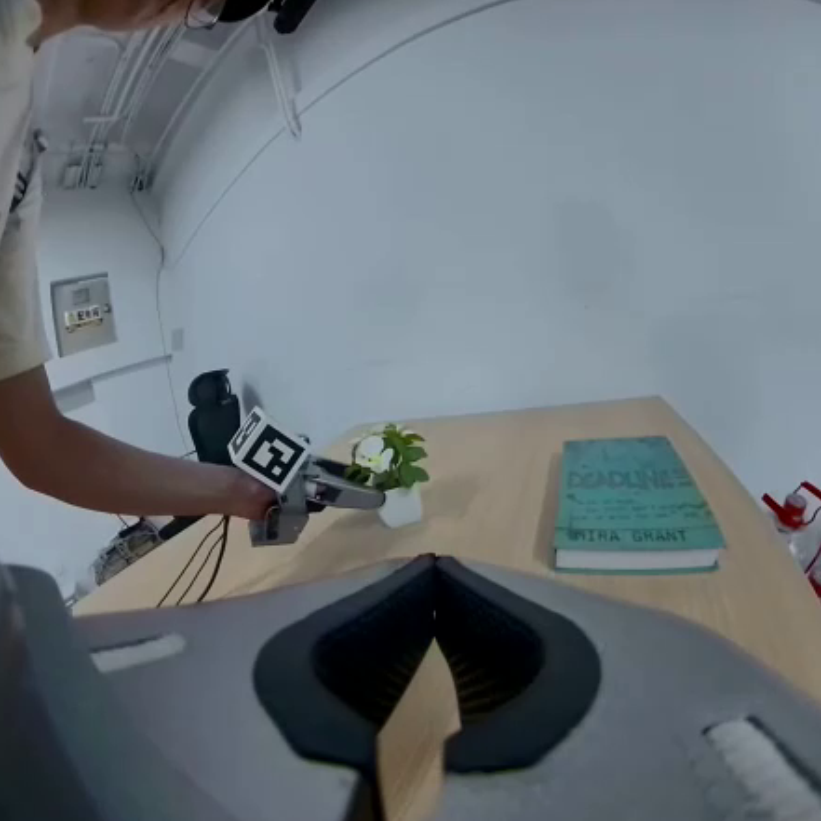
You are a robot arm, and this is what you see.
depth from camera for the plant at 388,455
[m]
0.359

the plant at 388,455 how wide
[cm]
9.8

